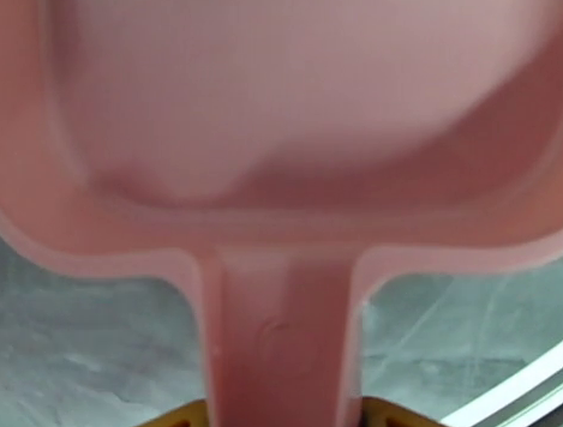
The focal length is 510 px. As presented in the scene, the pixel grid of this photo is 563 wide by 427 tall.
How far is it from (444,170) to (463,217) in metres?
0.011

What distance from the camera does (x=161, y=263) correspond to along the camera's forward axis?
0.071 m

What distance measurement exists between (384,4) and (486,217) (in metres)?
0.050

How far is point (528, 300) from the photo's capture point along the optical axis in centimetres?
12.7

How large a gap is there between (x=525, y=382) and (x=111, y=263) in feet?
0.417

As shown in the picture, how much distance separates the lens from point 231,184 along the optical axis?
11.1cm

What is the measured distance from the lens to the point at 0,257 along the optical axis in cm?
14.1

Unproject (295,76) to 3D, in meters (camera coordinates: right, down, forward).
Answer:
(0.003, -0.029, 0.106)

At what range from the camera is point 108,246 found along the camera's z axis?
0.083 meters

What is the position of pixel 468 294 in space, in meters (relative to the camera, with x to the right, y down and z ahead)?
(0.050, 0.022, 0.128)

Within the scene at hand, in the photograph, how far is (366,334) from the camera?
0.134m

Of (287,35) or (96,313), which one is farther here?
(96,313)

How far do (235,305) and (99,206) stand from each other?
0.181 feet

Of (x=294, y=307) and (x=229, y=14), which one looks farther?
(x=229, y=14)

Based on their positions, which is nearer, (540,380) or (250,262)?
(250,262)

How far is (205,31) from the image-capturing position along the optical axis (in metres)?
0.107

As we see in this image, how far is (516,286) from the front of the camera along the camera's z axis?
0.126 meters

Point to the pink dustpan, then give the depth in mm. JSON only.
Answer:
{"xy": [305, 107], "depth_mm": 107}
